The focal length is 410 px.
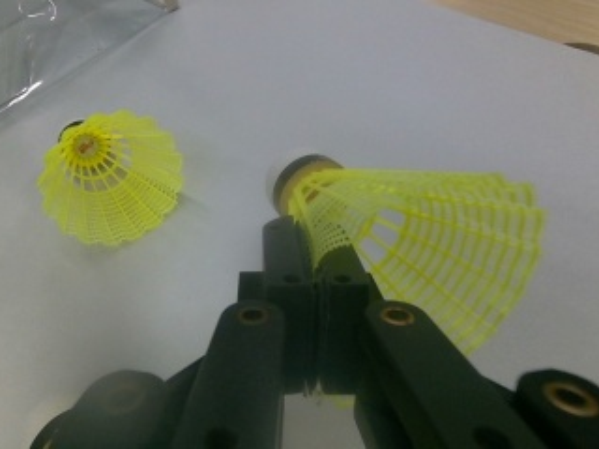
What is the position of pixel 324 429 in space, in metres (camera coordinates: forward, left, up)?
(0.147, -0.009, -0.074)

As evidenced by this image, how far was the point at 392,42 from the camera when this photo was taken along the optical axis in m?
0.272

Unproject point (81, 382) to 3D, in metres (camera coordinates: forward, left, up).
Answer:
(0.159, 0.090, -0.065)

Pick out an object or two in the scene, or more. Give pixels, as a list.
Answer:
- yellow shuttlecock (418, 249)

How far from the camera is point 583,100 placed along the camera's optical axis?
0.764 ft

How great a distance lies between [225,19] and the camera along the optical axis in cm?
30.3

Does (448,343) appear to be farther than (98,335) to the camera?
No

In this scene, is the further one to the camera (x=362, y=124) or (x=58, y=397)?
(x=362, y=124)

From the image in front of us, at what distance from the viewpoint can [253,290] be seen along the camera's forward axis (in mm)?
88

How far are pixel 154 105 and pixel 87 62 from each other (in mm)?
81

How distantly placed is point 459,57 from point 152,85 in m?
0.197

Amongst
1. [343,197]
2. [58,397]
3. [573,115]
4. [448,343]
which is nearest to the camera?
[448,343]

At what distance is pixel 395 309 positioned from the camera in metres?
0.075

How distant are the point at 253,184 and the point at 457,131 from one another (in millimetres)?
113

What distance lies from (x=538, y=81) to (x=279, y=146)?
0.500 feet

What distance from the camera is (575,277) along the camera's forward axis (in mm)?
178

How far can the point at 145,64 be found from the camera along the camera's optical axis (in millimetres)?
279

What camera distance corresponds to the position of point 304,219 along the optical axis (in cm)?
11.6
